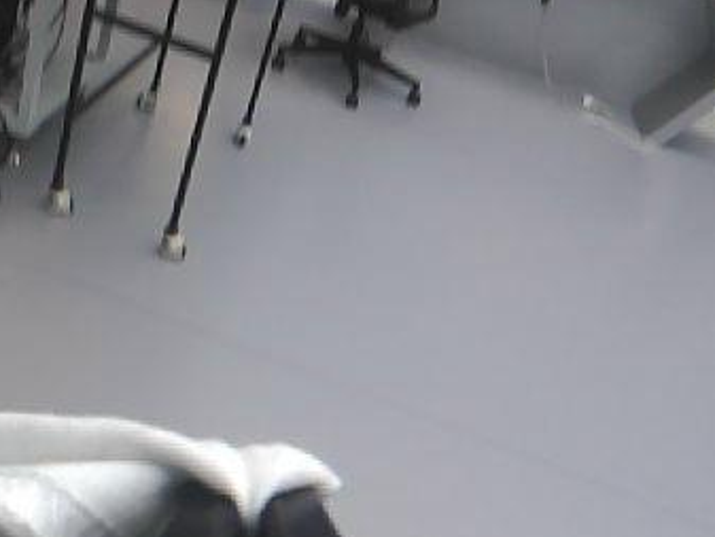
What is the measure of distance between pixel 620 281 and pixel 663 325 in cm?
17.9

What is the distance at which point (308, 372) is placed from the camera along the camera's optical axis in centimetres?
196.2

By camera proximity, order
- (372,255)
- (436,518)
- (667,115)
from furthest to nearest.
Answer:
1. (667,115)
2. (372,255)
3. (436,518)

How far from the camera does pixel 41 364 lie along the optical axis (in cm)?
174.8

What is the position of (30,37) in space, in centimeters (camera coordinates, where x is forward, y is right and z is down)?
(219.1, -69.7, -49.6)

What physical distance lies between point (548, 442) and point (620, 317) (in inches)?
23.12

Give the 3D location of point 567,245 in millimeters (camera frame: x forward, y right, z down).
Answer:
(2736, 525, -58)

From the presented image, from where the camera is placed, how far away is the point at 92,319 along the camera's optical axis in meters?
1.89

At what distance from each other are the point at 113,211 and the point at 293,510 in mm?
2187

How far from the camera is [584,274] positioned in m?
2.62

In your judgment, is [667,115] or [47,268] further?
[667,115]

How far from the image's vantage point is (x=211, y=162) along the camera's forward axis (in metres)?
2.54

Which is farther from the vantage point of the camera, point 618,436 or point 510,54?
point 510,54

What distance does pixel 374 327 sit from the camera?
214.9 centimetres

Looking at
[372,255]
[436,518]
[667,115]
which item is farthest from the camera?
[667,115]

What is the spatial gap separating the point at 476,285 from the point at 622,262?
509 mm

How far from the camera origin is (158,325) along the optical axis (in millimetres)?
1936

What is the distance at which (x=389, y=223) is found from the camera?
2.56 meters

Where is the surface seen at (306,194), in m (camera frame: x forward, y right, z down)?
(2.556, -0.124, -0.181)

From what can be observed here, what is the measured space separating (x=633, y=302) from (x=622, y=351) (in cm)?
23.7

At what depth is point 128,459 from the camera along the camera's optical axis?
0.12 m

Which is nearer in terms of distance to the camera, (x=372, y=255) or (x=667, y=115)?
(x=372, y=255)

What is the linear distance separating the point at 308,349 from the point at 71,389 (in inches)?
19.32
